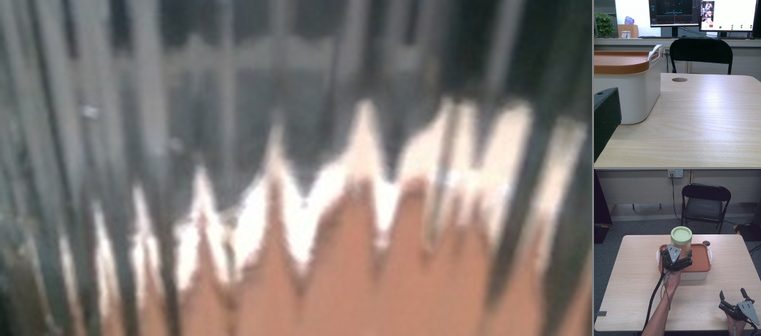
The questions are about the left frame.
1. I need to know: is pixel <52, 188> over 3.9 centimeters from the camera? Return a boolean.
true
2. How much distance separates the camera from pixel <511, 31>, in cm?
Pixel <511, 31> sits about 4.4 centimeters away.
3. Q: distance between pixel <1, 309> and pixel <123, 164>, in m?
Straight line: 0.036 meters.
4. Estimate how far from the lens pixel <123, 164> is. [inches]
Around 1.9 inches.
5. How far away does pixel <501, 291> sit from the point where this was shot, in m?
Somewhere near 0.056 meters.
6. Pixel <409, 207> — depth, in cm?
Roughly 5.0 centimeters.
